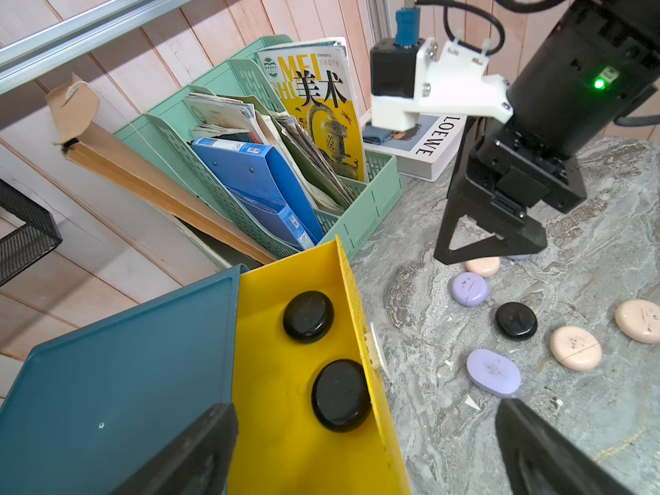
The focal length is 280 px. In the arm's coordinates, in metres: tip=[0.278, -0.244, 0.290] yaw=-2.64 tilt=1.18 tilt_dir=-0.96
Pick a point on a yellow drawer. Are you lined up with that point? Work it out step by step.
Yellow drawer: at (267, 428)
Where the gripper would land if lowered vertically: (434, 470)
Error right in the picture ≈ -0.112 m
Error up in the picture ≈ 0.018 m
Picture right, in the arm's axes = (cos(yaw), sin(yaw)) = (cos(-2.64), sin(-2.64)) = (-0.877, -0.481)
Picture up, in the arm's axes = (-sin(yaw), cos(yaw)) = (0.481, -0.877)
Move = error right × picture right + error up × picture up = -0.112 × (-0.877, -0.481) + 0.018 × (0.481, -0.877) = (0.107, 0.038) m
Goal = tip + move = (0.278, -0.244) + (0.107, 0.038) = (0.385, -0.206) m
Distance to move = √(0.107² + 0.038²) = 0.114 m
Lined up (within 0.02 m)? 0.114 ≥ 0.02, so no
